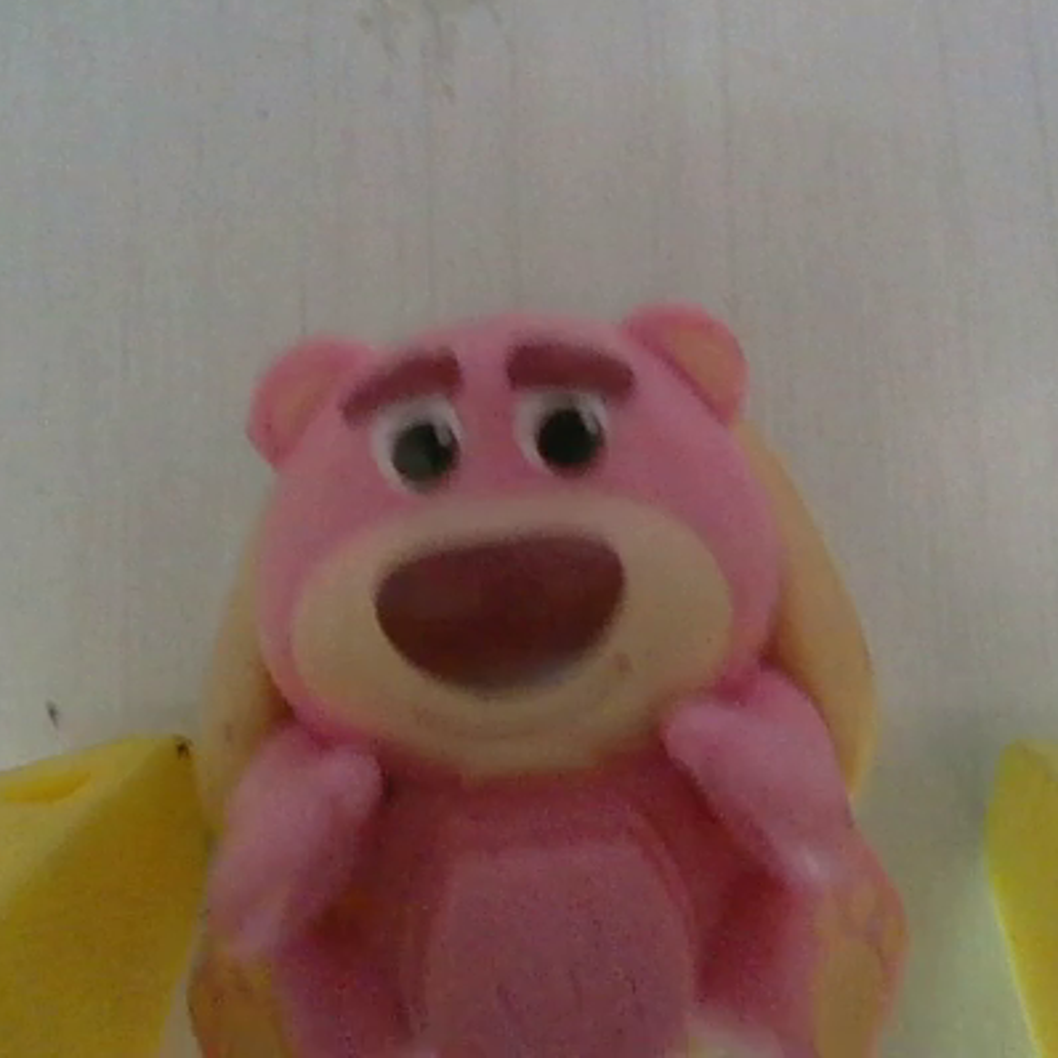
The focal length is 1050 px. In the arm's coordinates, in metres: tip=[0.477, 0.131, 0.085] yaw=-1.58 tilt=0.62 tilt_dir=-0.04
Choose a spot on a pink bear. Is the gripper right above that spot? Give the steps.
Pink bear: at (546, 825)
Where the gripper would land: (600, 793)
Error right in the picture ~ -0.005 m
Error up in the picture ~ 0.004 m
Picture right, in the arm's axes = (cos(yaw), sin(yaw)) = (cos(-1.58), sin(-1.58)) = (-0.009, -1.000)
Picture up, in the arm's axes = (-sin(yaw), cos(yaw)) = (1.000, -0.009)
Move = error right * picture right + error up * picture up = -0.005 * (-0.009, -1.000) + 0.004 * (1.000, -0.009) = (0.004, 0.005) m
Target = tip + move = (0.477, 0.131) + (0.004, 0.005) = (0.481, 0.136) m
Length of the move = sqrt(0.004**2 + 0.005**2) = 0.006 m
Lined up (within 0.02 m)? 0.006 < 0.02, so yes
